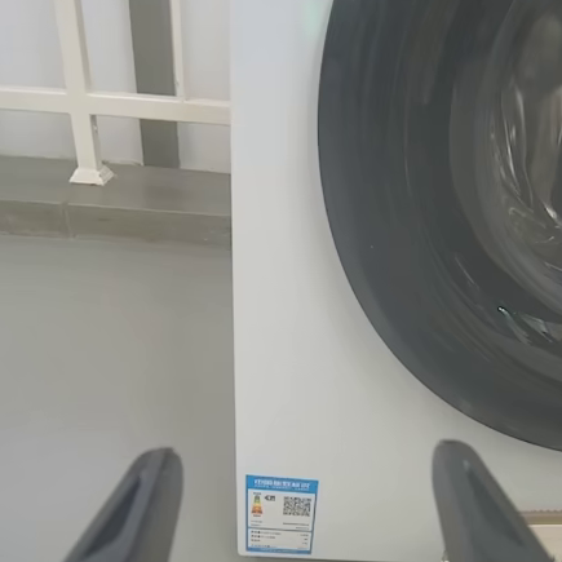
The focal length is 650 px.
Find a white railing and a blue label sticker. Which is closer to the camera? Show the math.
White railing: at (41, 97), depth ≈ 115.3 cm
Blue label sticker: at (282, 498), depth ≈ 58.1 cm
Comparison: 58.1 < 115.3
Answer: blue label sticker
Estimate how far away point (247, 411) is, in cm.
52.3
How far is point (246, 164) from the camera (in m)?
0.412
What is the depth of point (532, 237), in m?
0.477
